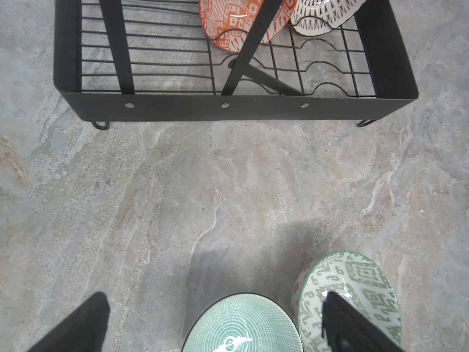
Prompt: If I poke the dish rack seen at <140, 66> on its left side, will it slide toward the centre of the photo?
Response: yes

Prompt: If the dish rack seen at <140, 66> gets towed away from the middle of the image, which side goes first, left or right?
Response: left

